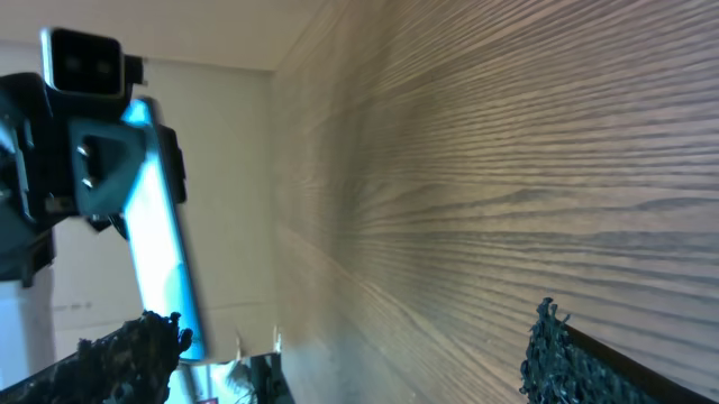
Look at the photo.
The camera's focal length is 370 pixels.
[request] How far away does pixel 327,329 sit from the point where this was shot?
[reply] about 58.9 cm
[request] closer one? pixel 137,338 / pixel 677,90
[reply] pixel 137,338
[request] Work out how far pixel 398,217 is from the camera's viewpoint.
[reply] about 35.7 cm
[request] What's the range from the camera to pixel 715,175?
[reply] about 13.5 cm
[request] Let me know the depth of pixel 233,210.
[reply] about 96.0 cm
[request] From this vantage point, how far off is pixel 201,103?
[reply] about 89.4 cm
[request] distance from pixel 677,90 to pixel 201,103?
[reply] about 92.6 cm
